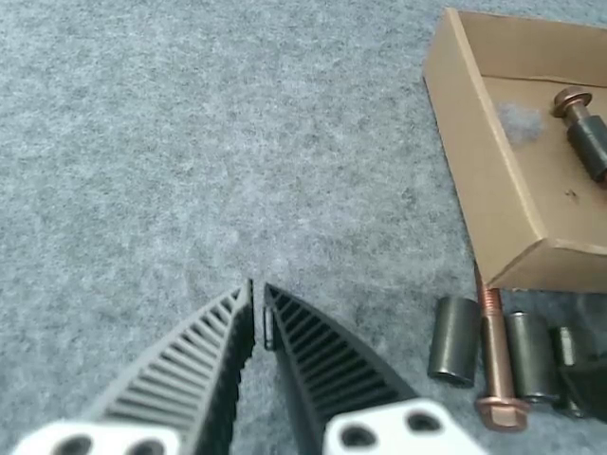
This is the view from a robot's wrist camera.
sensor-to-pixel (217, 173) distance - 7.8 in
closer to camera (pixel (522, 51) vs pixel (110, 147)) - Pixel (110, 147)
distance pixel (110, 147) to pixel (73, 304) - 2.9 in
pixel (167, 181) distance from lens - 7.6 in
depth at pixel (100, 312) - 6.5 in
pixel (263, 226) depth estimate - 7.4 in
